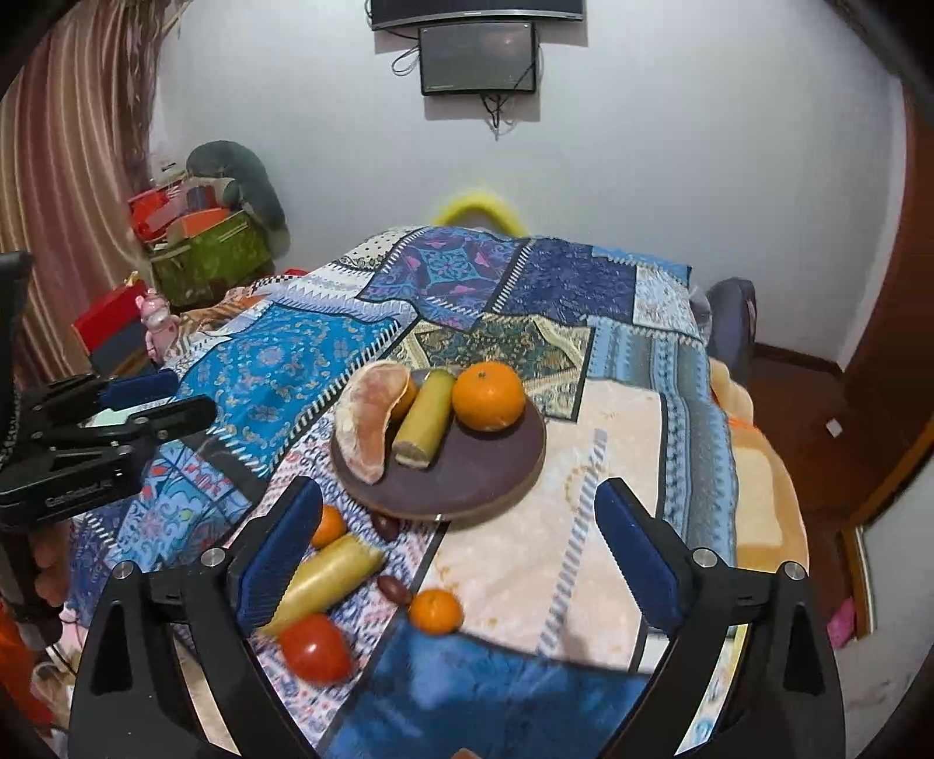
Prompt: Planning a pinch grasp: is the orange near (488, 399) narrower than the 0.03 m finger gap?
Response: nope

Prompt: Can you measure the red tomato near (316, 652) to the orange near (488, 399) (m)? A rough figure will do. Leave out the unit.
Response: 0.24

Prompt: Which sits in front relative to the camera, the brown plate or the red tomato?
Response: red tomato

